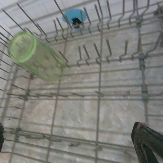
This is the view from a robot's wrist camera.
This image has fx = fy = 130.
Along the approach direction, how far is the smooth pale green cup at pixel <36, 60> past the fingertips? 0.180m.
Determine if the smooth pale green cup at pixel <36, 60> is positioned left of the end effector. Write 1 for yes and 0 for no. 1
